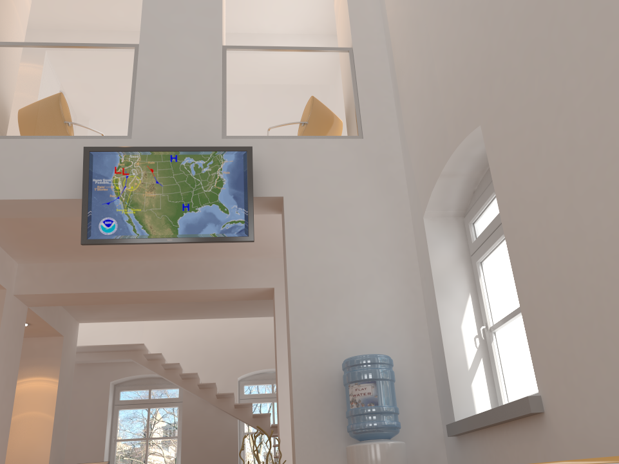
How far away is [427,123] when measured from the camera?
454cm

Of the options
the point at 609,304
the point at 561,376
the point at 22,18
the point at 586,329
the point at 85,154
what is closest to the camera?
the point at 609,304

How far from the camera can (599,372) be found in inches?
92.6

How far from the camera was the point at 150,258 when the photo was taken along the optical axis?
23.4ft

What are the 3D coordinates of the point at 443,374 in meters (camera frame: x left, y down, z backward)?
(-1.00, 1.07, -4.26)

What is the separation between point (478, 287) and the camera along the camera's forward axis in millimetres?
4404

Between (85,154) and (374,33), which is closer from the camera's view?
(85,154)

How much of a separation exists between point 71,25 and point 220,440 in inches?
283

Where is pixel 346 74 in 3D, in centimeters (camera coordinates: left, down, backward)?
(-37, -155, -565)

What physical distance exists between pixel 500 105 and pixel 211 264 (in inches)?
189

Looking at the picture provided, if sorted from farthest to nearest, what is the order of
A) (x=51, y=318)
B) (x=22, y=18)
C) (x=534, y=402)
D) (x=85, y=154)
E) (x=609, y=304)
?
(x=51, y=318) > (x=22, y=18) > (x=85, y=154) > (x=534, y=402) > (x=609, y=304)

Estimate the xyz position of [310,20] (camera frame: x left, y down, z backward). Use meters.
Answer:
(-0.02, -3.14, -8.51)

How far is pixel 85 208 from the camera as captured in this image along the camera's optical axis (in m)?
4.63

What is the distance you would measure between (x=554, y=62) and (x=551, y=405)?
1617 mm

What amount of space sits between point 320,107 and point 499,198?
2.61 metres

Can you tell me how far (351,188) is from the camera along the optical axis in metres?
5.10

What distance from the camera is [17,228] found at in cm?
615

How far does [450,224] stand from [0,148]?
390 centimetres

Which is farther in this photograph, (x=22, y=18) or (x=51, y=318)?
(x=51, y=318)

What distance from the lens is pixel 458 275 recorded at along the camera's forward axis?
14.8 feet

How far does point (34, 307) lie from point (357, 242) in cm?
495

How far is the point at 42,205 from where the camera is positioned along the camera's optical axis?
193 inches
